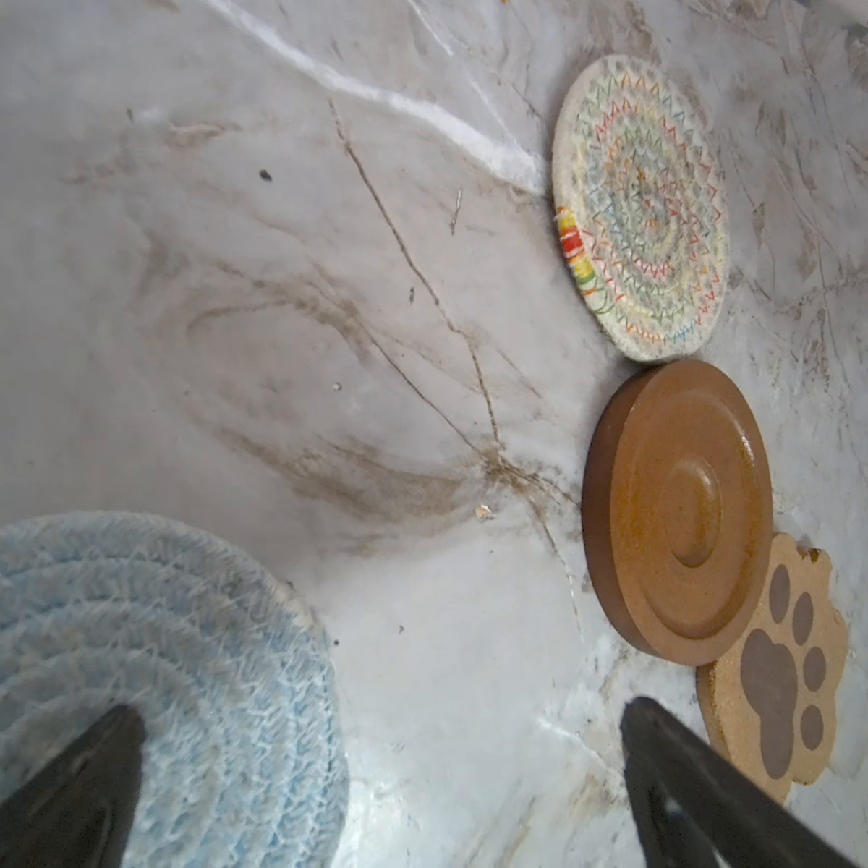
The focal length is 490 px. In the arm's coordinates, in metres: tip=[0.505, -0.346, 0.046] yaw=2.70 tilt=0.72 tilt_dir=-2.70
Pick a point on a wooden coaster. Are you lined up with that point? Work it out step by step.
Wooden coaster: pixel (765, 691)
Where the gripper would land if lowered straight down: (311, 684)
Offset right in the picture ≈ 0.216 m
Offset up in the picture ≈ -0.038 m
Picture right, in the arm's axes = (cos(yaw), sin(yaw)) = (cos(2.70), sin(2.70)) = (-0.904, 0.427)
Picture up, in the arm's axes = (-sin(yaw), cos(yaw)) = (-0.427, -0.904)
Move = offset right * picture right + offset up * picture up = 0.216 * (-0.904, 0.427) + (-0.038) * (-0.427, -0.904) = (-0.179, 0.127) m
New position = tip + move = (0.505, -0.346) + (-0.179, 0.127) = (0.326, -0.219) m
Distance to move = sqrt((-0.179)^2 + 0.127^2) = 0.219 m
Lined up (within 0.02 m)? 0.219 >= 0.02, so no
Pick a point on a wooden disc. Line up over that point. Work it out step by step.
Wooden disc: pixel (678, 486)
Where the gripper would land if lowered straight down: (311, 684)
Offset right in the picture ≈ 0.151 m
Offset up in the picture ≈ 0.047 m
Picture right, in the arm's axes = (cos(yaw), sin(yaw)) = (cos(2.70), sin(2.70)) = (-0.904, 0.427)
Picture up, in the arm's axes = (-sin(yaw), cos(yaw)) = (-0.427, -0.904)
Move = offset right * picture right + offset up * picture up = 0.151 * (-0.904, 0.427) + 0.047 * (-0.427, -0.904) = (-0.157, 0.022) m
New position = tip + move = (0.505, -0.346) + (-0.157, 0.022) = (0.348, -0.324) m
Distance to move = sqrt((-0.157)^2 + 0.022^2) = 0.159 m
Already lined up (within 0.02 m)? 0.159 >= 0.02, so no
